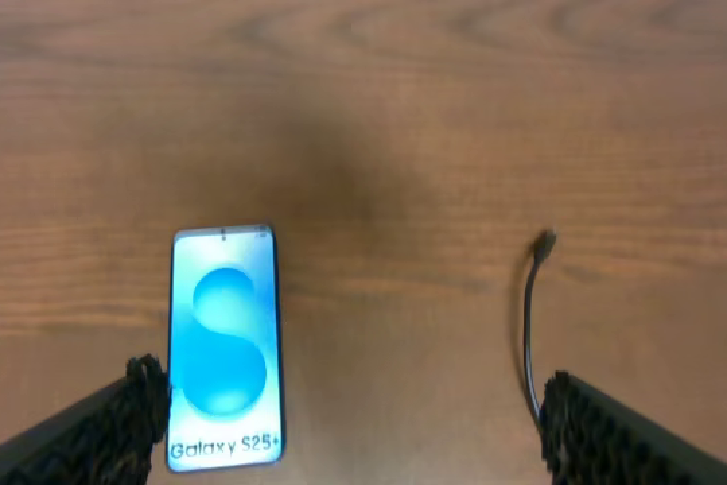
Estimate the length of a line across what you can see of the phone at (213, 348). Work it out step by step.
Actual size ≈ 7.5 cm
Opposite edges: (169, 350), (281, 346)
Size in pixels = √((281 - 169)² + (350 - 346)²) = 112 px
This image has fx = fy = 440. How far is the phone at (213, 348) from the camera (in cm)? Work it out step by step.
Depth = focal length × actual size / size in pixels = 440 × 7.5 / 112 = 29.5 cm
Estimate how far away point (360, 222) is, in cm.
33.4
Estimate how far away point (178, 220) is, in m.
0.33
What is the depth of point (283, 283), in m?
0.32
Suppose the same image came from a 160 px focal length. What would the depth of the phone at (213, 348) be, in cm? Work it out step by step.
Depth = focal length × actual size / size in pixels = 160 × 7.5 / 112 = 10.7 cm
